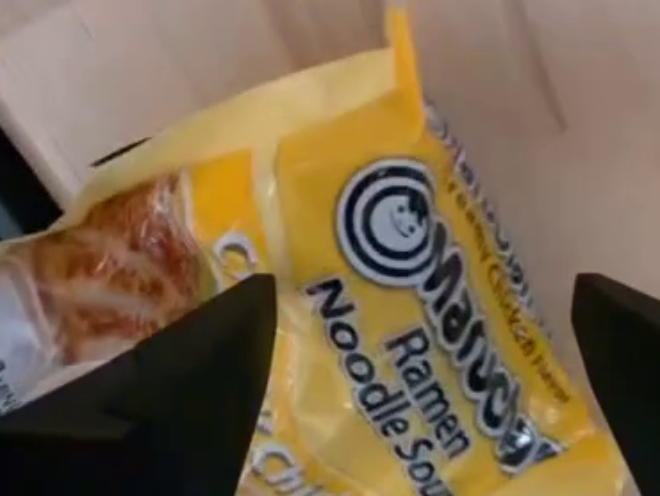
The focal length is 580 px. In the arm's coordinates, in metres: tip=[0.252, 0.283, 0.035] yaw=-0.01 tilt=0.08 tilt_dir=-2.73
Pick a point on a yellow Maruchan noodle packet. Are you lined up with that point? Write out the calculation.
Yellow Maruchan noodle packet: at (407, 300)
Where the gripper would land: (437, 291)
Offset right in the picture ≈ -0.005 m
Offset up in the picture ≈ -0.001 m
Picture right, in the arm's axes = (cos(yaw), sin(yaw)) = (cos(-0.01), sin(-0.01)) = (1.000, -0.010)
Picture up, in the arm's axes = (-sin(yaw), cos(yaw)) = (0.010, 1.000)
Move = offset right × picture right + offset up × picture up = -0.005 × (1.000, -0.010) + (-0.001) × (0.010, 1.000) = (-0.005, -0.001) m
Target = tip + move = (0.252, 0.283) + (-0.005, -0.001) = (0.247, 0.282) m
Length of the move = √((-0.005)² + (-0.001)²) = 0.005 m
Lined up (within 0.02 m)? 0.005 < 0.02, so yes
